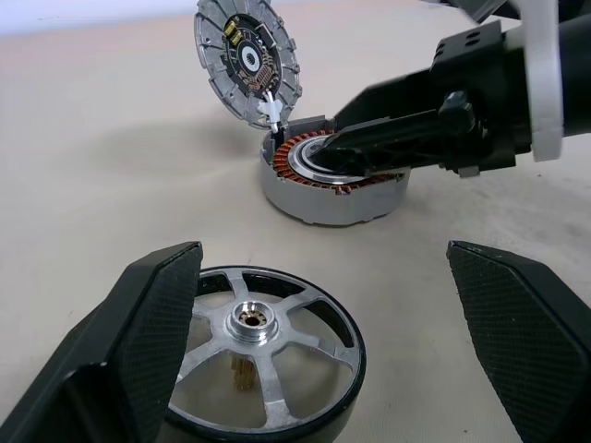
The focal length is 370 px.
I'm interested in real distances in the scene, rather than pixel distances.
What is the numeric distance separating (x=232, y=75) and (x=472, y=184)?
0.558 feet

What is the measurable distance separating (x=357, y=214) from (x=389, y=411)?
0.103 meters

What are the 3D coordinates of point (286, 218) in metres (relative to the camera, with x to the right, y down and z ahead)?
(-0.005, -0.004, 0.219)

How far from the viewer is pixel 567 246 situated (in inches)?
7.86

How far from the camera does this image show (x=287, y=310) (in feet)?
0.464

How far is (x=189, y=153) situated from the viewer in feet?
0.892

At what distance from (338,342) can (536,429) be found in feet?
0.269

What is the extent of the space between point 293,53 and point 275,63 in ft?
0.062

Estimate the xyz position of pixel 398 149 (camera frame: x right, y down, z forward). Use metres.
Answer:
(0.052, -0.038, 0.184)

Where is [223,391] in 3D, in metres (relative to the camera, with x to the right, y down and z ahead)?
(-0.028, 0.064, 0.141)

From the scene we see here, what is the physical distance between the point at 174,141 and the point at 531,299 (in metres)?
0.269

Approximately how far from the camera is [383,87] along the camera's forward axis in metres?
0.212

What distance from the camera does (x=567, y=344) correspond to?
60 mm

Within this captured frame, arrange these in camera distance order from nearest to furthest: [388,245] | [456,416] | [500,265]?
[500,265]
[456,416]
[388,245]

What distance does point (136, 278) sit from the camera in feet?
0.240

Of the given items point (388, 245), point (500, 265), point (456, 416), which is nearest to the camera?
point (500, 265)

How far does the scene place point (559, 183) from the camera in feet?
0.804

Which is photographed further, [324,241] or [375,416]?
[324,241]

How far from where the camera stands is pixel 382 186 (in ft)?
0.658

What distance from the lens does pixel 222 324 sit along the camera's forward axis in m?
0.129

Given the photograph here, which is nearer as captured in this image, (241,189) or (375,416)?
(375,416)

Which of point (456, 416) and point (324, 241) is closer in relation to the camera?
point (456, 416)

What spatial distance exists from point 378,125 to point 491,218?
93 mm
